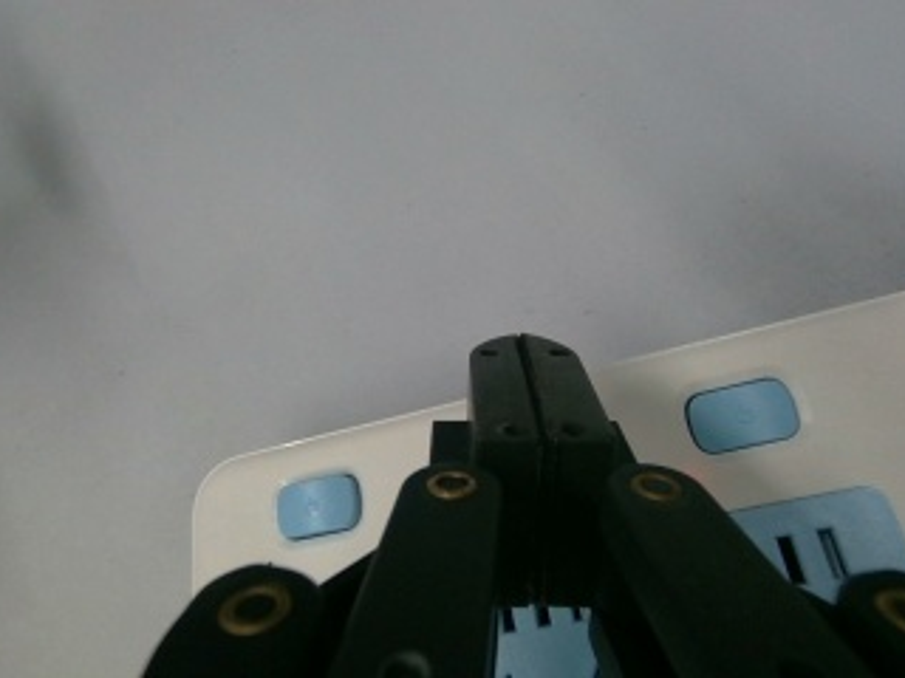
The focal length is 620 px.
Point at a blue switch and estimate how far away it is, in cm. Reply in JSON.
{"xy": [739, 416], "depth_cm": 10.7}
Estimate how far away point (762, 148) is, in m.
0.151
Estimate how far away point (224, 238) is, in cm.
19.8
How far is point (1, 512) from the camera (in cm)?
19.2
